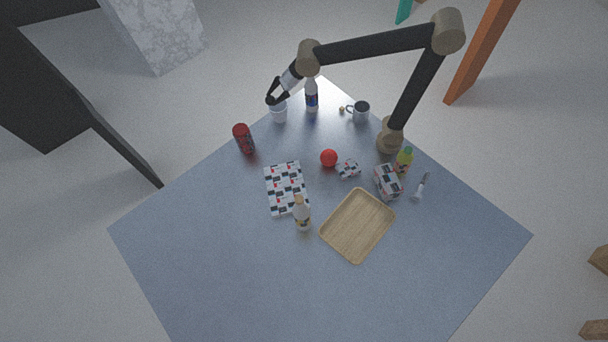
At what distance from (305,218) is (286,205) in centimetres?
14.8

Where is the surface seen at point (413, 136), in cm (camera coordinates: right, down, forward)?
(86.4, -27.0, 246.1)

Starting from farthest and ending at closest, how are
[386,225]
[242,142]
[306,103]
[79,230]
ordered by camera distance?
[79,230], [306,103], [242,142], [386,225]

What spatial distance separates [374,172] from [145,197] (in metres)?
1.873

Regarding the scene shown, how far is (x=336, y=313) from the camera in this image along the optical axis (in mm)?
1026

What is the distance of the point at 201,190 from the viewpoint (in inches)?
50.33

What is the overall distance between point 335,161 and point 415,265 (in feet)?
1.577

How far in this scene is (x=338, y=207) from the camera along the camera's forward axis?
1187mm

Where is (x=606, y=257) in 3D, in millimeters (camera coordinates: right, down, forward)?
(1751, 501, 1809)

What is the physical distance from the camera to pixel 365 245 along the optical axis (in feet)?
3.688

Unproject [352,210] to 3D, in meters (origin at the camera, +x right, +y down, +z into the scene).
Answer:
(0.185, 0.151, 1.191)

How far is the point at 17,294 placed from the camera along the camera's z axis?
206.6cm

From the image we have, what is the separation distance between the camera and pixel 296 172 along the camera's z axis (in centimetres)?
126.0

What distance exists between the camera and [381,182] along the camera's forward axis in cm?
117.0

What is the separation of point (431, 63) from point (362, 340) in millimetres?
870

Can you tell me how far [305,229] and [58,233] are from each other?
210.2cm

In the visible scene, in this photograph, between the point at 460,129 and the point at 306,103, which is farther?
the point at 460,129

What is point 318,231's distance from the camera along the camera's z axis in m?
1.148

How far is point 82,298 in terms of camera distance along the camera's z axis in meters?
2.024

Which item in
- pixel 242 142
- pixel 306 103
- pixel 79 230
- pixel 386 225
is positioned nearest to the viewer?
pixel 386 225

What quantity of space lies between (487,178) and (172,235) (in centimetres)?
211.5

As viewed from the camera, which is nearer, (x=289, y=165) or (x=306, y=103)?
(x=289, y=165)
